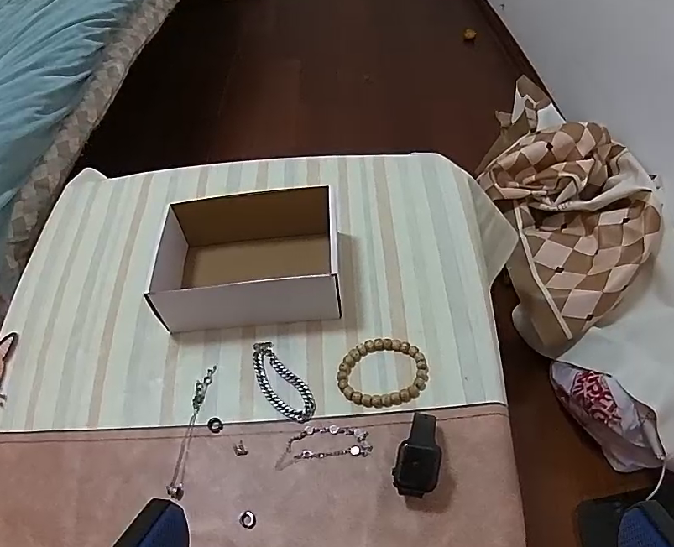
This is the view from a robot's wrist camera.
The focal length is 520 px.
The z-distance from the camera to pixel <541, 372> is 0.920 metres.
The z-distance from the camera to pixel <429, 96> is 1.544 metres.
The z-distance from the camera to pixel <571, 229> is 0.915 metres.
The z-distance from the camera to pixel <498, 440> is 0.419 metres.
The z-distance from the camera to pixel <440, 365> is 0.469 metres.
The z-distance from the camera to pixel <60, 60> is 0.788 metres.
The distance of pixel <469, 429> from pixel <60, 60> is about 0.896 metres.
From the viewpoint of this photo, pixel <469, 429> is 0.428 metres away.
